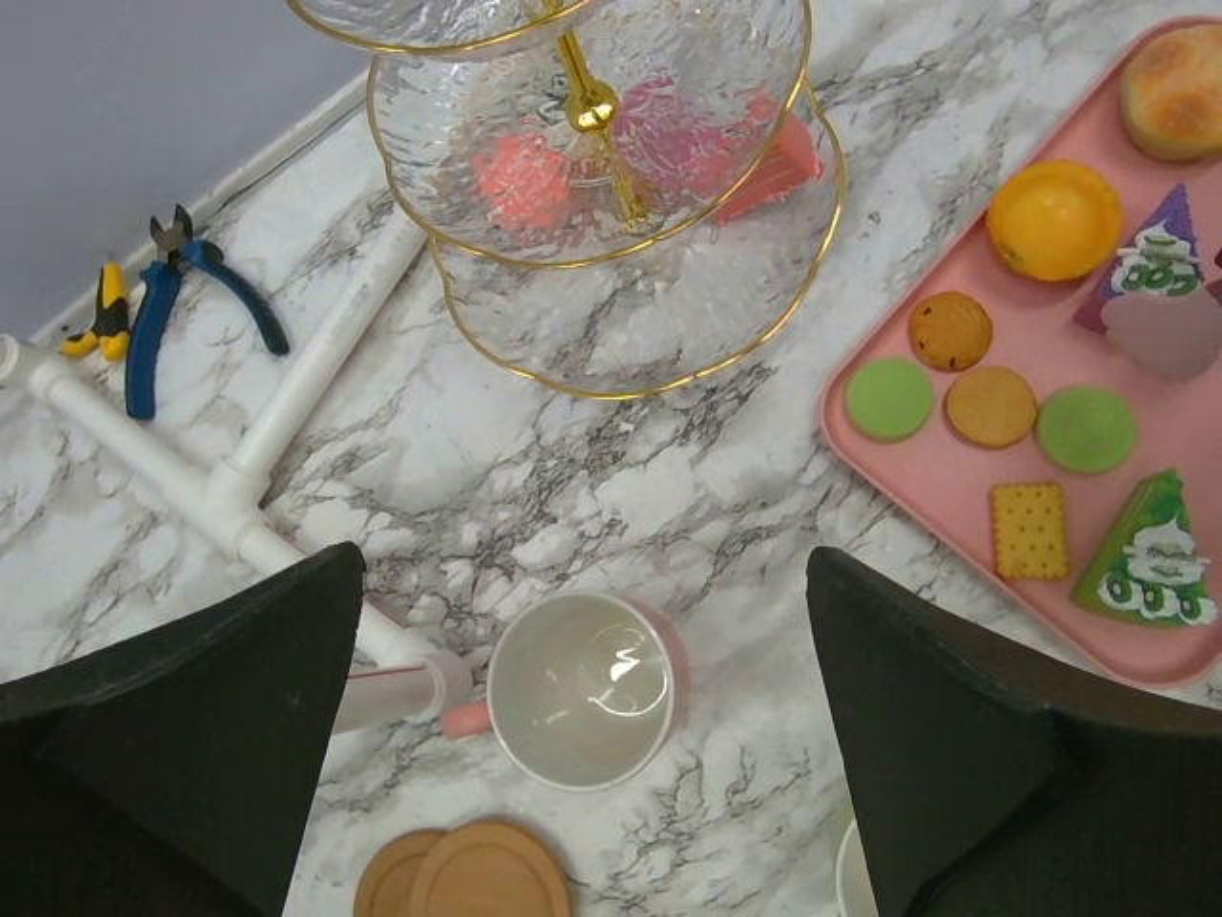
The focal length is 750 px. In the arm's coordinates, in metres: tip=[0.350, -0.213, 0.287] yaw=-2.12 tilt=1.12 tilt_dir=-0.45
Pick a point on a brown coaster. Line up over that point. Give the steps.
Brown coaster: at (489, 868)
Going straight down, the gripper lands at: (713, 617)
Offset right in the picture ≈ -0.121 m
Offset up in the picture ≈ -0.129 m
Picture right, in the arm's axes = (cos(yaw), sin(yaw)) = (cos(-2.12), sin(-2.12)) = (-0.522, -0.853)
Picture up, in the arm's axes = (-sin(yaw), cos(yaw)) = (0.853, -0.522)
Move = offset right · picture right + offset up · picture up = -0.121 · (-0.522, -0.853) + (-0.129) · (0.853, -0.522) = (-0.047, 0.171) m
Goal = tip + move = (0.350, -0.213) + (-0.047, 0.171) = (0.303, -0.042) m
Length of the move = √((-0.047)² + 0.171²) = 0.177 m
Already lined up (within 0.02 m)? 0.177 ≥ 0.02, so no
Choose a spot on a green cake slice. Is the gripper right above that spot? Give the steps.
Green cake slice: at (1142, 577)
Going straight down, the gripper lands at: (713, 617)
Offset right in the picture ≈ 0.196 m
Offset up in the picture ≈ 0.012 m
Picture right, in the arm's axes = (cos(yaw), sin(yaw)) = (cos(-2.12), sin(-2.12)) = (-0.522, -0.853)
Picture up, in the arm's axes = (-sin(yaw), cos(yaw)) = (0.853, -0.522)
Move = offset right · picture right + offset up · picture up = 0.196 · (-0.522, -0.853) + 0.012 · (0.853, -0.522) = (-0.092, -0.173) m
Goal = tip + move = (0.350, -0.213) + (-0.092, -0.173) = (0.258, -0.386) m
Length of the move = √((-0.092)² + (-0.173)²) = 0.196 m
Lined up (within 0.02 m)? 0.196 ≥ 0.02, so no
